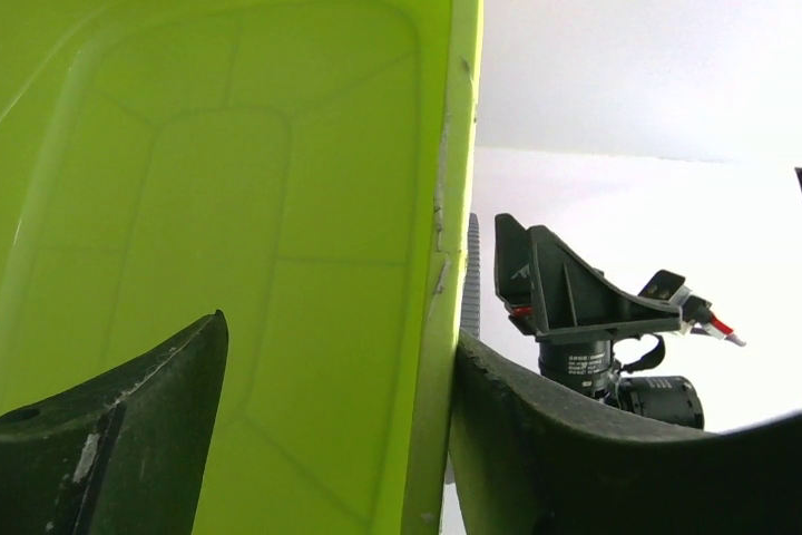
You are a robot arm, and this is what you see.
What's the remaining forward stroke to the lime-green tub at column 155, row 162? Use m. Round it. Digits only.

0.10

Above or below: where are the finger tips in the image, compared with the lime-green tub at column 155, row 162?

below

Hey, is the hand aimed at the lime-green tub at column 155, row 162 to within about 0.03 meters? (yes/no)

no

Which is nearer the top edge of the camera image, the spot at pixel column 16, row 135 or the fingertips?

the spot at pixel column 16, row 135

